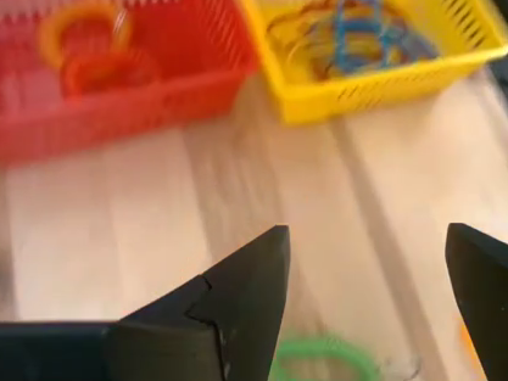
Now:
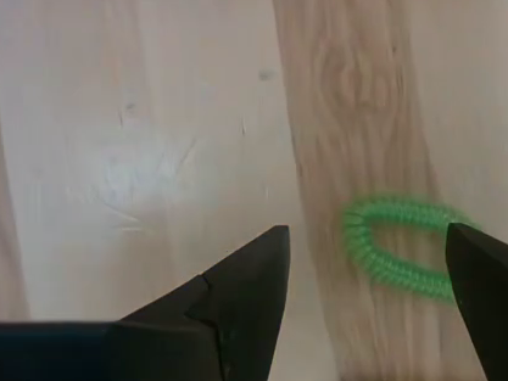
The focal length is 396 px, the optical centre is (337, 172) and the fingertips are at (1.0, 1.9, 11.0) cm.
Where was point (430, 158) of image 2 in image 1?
[317, 305]
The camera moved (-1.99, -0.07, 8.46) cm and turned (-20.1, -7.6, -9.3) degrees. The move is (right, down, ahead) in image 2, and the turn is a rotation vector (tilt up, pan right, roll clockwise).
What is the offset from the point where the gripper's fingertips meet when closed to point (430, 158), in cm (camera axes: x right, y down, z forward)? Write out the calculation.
In image 1: (317, 305)
Lens distortion: small
Corrected for the turn = (317, 305) rotated by (20.1, 7.6, 9.3) degrees = (360, 161)
Disparity in x = 360 - 430 = -70 px
Pixels from centre = 360 - 337 = 23 px
Depth = (focal length · move right - pixels from centre · move ahead) / disparity = (396 · (-1.99) - 23 · 8.46) / (-70) = (-788.04 - 194.58) / (-70) = -982.62 / (-70) = 14.0 cm
Right of the camera = (x - centre x) · depth / focal length = (430 - 337) · 14.0 / 396 = 3.3 cm
Down from the camera = (y - centre y) · depth / focal length = (158 - 172) · 14.0 / 396 = -0.5 cm
Offset = (right, down, depth) - fingertips = (3.3, -0.5, 14.0) - (1.0, 1.9, 11.0) = (2.3, -2.4, 3.0) cm
Between the fingers? no
